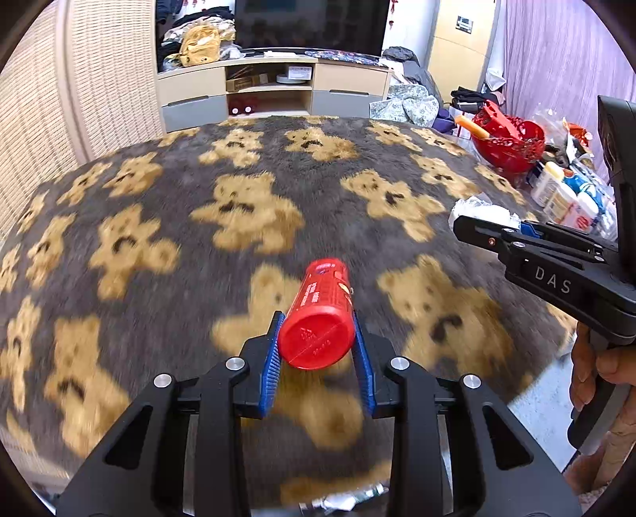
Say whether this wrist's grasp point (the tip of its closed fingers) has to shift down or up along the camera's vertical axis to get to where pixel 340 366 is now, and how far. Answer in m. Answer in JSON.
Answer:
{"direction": "down", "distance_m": 0.038}

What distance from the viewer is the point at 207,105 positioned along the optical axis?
43.63 inches

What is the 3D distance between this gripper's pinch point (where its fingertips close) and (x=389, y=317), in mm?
70

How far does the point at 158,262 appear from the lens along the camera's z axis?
18.4cm

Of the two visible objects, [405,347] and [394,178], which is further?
[394,178]

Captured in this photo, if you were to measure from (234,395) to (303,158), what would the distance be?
1.011 feet

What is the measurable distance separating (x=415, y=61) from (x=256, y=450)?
84.67 inches

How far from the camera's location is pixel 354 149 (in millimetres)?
350

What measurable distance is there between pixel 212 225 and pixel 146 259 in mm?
74

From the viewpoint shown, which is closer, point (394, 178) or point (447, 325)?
point (447, 325)

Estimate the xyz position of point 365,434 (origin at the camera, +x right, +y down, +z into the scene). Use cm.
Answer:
(2.9, 11.0, 11.9)

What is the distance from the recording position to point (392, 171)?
1.038 feet

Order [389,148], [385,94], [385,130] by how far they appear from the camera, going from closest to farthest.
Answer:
[389,148], [385,130], [385,94]

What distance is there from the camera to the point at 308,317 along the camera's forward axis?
3.51 inches

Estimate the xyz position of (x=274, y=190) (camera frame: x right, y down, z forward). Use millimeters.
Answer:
(-50, -73, 262)

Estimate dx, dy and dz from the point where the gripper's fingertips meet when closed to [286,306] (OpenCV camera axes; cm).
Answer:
(-2.3, 0.2, 4.3)

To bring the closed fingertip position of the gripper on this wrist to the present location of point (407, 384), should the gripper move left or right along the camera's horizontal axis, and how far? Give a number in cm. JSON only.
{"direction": "right", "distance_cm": 2.7}

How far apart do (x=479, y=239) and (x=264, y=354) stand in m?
0.146

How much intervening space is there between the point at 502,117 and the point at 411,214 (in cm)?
50.3

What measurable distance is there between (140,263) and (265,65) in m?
1.506

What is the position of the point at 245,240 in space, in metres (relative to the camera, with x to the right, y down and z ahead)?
(-0.065, -0.013, 0.210)

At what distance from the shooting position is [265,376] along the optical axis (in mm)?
71

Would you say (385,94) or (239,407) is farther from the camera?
(385,94)

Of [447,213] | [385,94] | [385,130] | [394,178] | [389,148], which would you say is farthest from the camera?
[385,94]

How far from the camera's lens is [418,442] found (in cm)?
4.1

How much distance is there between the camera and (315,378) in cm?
14.2

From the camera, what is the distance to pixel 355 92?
1.261 metres
